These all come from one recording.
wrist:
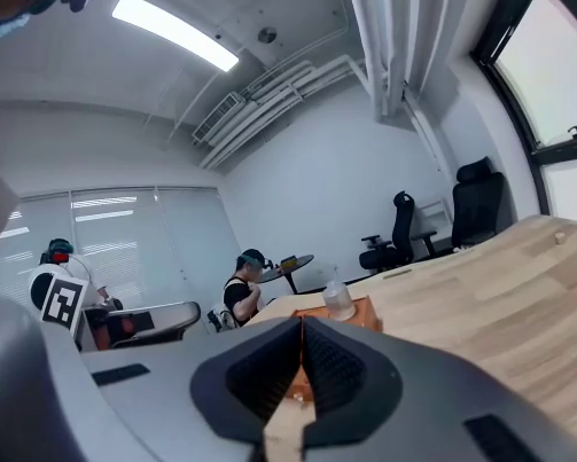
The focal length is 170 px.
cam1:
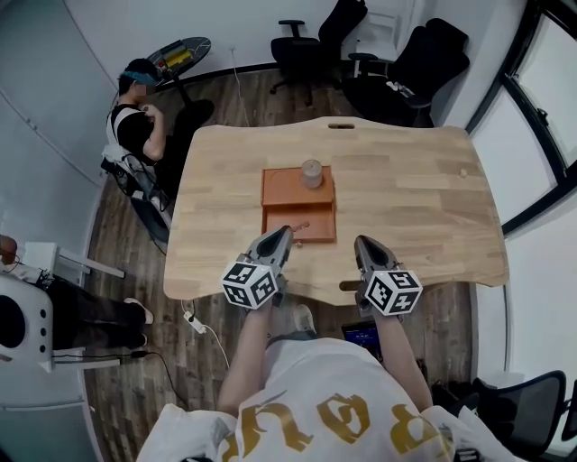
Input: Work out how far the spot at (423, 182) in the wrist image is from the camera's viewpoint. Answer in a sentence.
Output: That's 1.67 m.
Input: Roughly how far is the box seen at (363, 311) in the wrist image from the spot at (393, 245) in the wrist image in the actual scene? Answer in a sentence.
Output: It's about 1.97 m.
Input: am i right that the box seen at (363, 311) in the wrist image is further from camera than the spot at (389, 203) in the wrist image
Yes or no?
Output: no
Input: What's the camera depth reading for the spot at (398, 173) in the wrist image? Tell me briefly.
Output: 1.81 m, roughly.
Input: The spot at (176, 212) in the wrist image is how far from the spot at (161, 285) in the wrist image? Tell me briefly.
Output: roughly 0.99 m
